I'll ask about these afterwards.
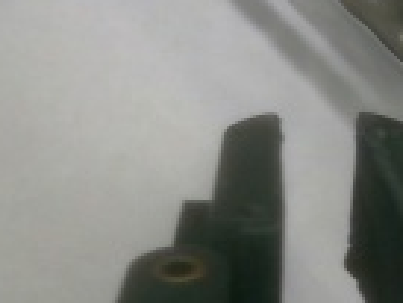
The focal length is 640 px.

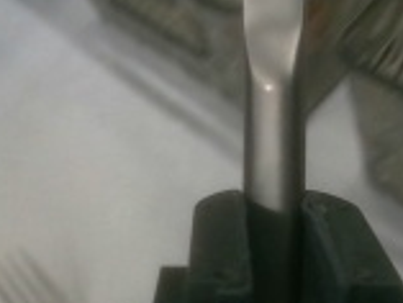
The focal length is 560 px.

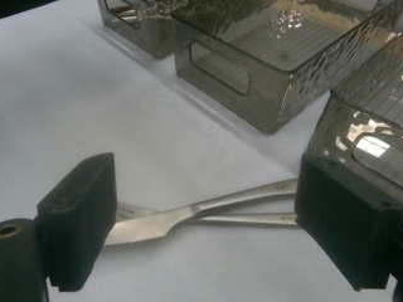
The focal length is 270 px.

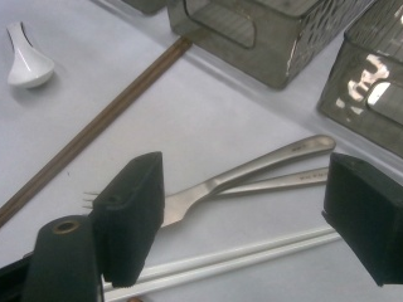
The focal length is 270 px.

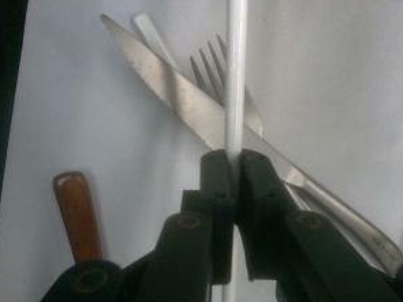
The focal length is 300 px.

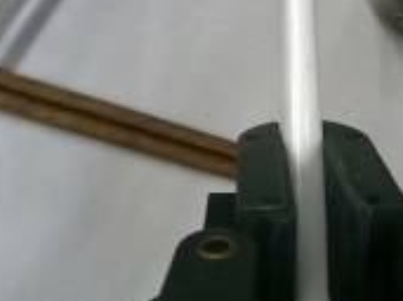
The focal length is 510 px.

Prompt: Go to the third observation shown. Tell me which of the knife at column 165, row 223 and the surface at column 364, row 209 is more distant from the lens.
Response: The knife at column 165, row 223.

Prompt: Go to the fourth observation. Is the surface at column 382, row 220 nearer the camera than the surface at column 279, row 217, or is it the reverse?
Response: The surface at column 382, row 220.

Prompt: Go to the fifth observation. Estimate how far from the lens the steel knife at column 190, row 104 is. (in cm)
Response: 14.1 centimetres.

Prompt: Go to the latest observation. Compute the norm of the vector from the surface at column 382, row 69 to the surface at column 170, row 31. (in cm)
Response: 8.6 centimetres.

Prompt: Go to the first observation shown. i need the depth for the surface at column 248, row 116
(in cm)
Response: 17.1 centimetres.

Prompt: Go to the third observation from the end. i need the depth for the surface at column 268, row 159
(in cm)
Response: 21.2 centimetres.

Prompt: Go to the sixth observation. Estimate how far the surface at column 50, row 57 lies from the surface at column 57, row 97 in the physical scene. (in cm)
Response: 1.9 centimetres.

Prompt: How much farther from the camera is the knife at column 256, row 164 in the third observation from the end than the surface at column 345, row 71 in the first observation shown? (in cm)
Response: 3.9 centimetres.

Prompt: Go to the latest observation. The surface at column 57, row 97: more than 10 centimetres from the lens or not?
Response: Yes.

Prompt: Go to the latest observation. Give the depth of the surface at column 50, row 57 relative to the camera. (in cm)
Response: 20.8 centimetres.

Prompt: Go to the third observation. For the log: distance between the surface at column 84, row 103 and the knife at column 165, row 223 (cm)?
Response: 18.8 centimetres.

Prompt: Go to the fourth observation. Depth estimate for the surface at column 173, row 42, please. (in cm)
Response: 30.3 centimetres.

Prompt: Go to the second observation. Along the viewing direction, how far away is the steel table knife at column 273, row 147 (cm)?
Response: 8.4 centimetres.

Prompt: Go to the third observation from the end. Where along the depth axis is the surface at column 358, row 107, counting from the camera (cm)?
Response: 20.5 centimetres.

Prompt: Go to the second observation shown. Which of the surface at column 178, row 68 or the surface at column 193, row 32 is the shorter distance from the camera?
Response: The surface at column 193, row 32.

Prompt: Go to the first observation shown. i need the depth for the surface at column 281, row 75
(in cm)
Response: 17.3 centimetres.

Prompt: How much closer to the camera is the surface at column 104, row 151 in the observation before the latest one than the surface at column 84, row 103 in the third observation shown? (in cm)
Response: 15.8 centimetres.

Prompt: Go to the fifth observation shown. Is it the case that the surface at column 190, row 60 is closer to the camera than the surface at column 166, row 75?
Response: No.

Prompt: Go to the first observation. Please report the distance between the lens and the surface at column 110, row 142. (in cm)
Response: 17.4 centimetres.

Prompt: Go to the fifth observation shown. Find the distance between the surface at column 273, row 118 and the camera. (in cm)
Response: 16.9 centimetres.

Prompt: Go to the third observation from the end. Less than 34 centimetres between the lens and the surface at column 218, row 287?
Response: Yes.

